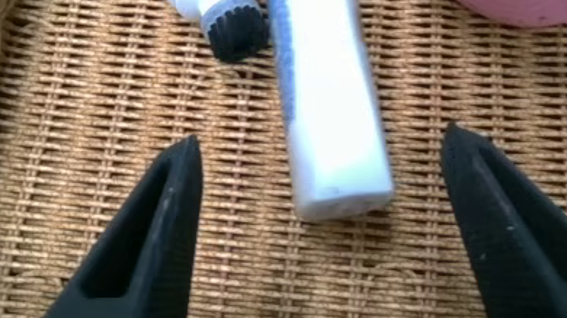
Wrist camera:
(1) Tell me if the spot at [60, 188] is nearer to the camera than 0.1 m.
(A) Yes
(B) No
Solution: (B)
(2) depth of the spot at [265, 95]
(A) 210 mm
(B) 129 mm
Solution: (A)
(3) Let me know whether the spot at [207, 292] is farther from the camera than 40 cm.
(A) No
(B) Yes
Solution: (A)
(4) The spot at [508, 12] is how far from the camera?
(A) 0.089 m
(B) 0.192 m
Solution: (B)
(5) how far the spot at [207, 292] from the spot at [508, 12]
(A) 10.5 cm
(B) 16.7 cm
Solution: (B)
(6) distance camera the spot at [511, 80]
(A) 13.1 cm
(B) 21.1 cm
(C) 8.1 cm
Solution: (B)
